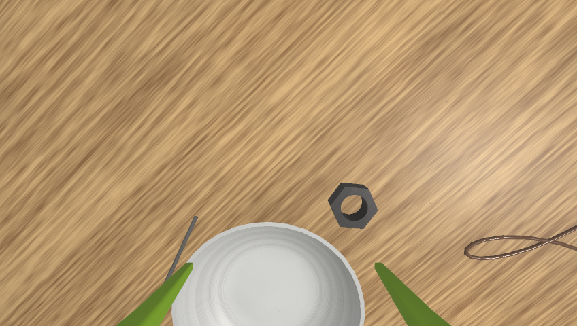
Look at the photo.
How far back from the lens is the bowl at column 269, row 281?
roughly 22.6 centimetres
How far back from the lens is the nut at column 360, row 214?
roughly 21.2 centimetres
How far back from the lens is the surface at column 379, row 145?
roughly 21.5 centimetres
